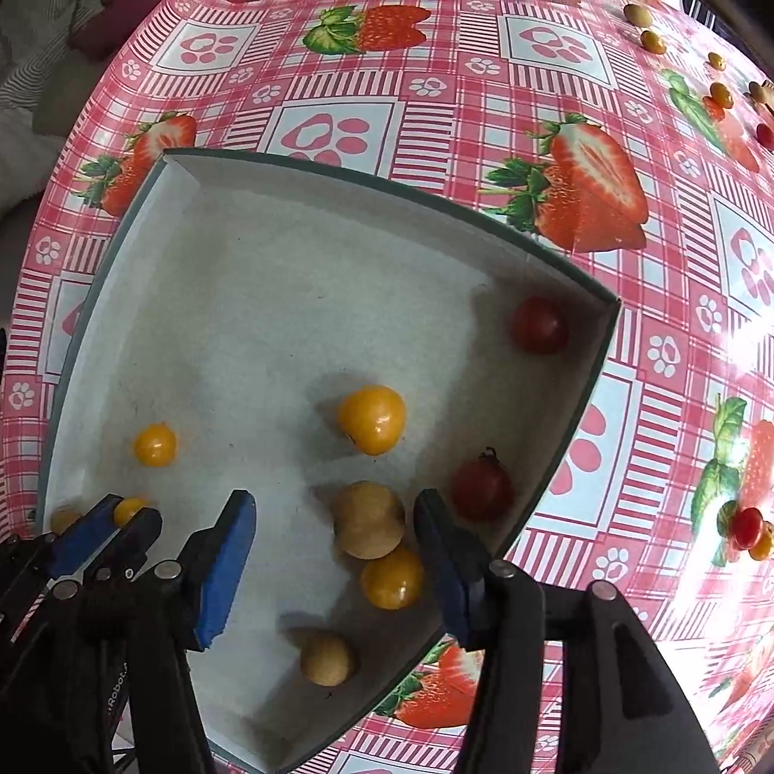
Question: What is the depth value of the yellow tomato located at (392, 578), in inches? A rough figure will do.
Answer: 5 in

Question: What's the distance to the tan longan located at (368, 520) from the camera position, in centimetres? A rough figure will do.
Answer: 12 cm

